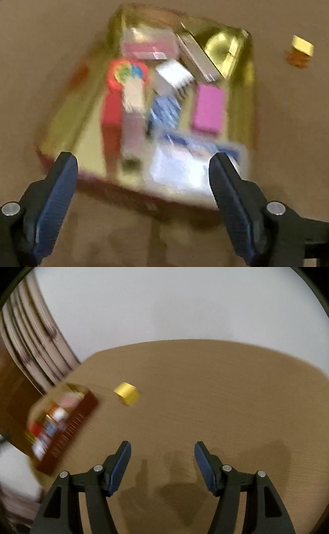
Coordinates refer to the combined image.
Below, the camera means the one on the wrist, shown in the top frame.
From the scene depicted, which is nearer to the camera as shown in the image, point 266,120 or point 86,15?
point 266,120

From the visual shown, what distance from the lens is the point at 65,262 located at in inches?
7.78

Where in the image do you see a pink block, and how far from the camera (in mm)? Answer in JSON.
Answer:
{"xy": [209, 107], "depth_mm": 276}

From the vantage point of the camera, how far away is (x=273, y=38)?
0.374 m

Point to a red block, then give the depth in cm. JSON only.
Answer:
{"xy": [113, 107], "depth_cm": 24.9}

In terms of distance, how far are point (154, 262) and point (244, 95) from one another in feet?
0.658

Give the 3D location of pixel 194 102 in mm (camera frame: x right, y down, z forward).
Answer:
(34, -34, 290)

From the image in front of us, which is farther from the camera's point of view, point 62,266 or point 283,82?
point 283,82

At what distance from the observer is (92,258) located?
0.201 metres

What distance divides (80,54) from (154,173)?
0.212 metres

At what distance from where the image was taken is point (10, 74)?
29.7 centimetres

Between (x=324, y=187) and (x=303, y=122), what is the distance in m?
0.086

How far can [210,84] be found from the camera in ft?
0.988

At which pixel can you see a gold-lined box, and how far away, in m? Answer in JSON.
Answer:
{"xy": [234, 49], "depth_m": 0.328}

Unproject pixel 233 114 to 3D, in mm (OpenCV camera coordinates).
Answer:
(79, -20, 294)

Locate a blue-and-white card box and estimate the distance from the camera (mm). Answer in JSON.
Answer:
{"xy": [188, 162], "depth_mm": 211}

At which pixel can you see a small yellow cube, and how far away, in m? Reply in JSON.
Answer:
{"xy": [300, 49], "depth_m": 0.323}

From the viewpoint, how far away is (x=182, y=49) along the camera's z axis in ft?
1.037

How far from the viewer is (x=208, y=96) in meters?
0.284

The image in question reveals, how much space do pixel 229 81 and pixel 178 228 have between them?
0.187 meters

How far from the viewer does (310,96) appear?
0.313 meters

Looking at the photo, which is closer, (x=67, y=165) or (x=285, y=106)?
(x=67, y=165)
